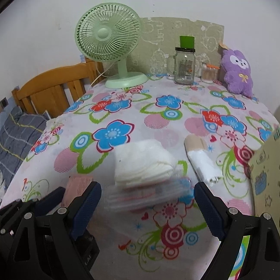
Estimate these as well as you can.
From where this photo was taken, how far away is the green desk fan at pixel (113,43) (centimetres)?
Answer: 31.3 centimetres
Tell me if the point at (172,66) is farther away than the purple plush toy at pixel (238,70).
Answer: Yes
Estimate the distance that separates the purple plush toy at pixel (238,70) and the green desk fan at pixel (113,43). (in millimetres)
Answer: 445 millimetres
